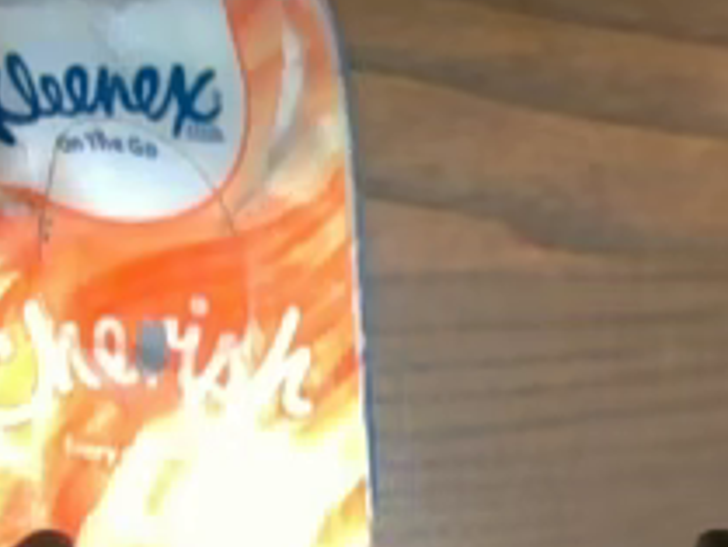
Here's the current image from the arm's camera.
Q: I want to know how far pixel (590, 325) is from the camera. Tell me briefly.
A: Roughly 0.178m.
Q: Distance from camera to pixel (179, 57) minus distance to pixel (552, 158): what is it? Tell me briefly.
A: I'd say -0.050m.
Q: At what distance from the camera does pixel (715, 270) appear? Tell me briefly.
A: Looks like 0.181m.
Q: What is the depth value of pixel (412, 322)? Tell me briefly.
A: Roughly 0.169m from the viewpoint.
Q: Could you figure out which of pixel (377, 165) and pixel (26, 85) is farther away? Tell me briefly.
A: Pixel (377, 165) is farther.
